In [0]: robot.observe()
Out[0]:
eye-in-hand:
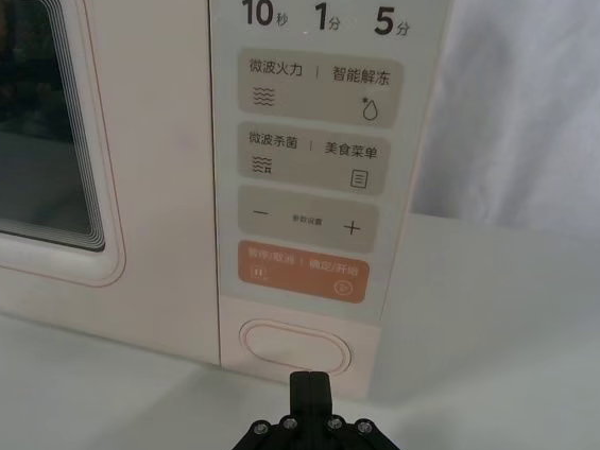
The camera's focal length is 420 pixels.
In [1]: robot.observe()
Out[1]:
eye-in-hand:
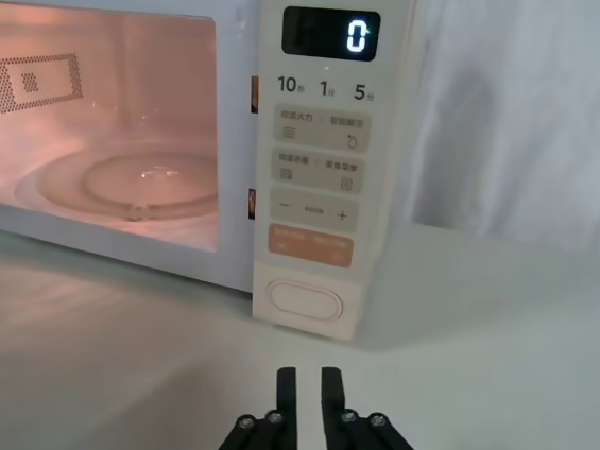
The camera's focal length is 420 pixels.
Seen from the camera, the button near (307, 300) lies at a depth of 0.301 metres.
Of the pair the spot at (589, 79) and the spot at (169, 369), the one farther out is the spot at (589, 79).
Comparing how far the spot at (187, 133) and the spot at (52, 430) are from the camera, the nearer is the spot at (52, 430).
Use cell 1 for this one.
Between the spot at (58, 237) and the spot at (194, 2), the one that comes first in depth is the spot at (194, 2).
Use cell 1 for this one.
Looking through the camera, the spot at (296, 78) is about 0.239 metres away.
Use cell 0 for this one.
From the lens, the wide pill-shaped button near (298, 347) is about 0.207 metres away.
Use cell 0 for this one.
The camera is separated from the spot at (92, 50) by 0.161 metres.
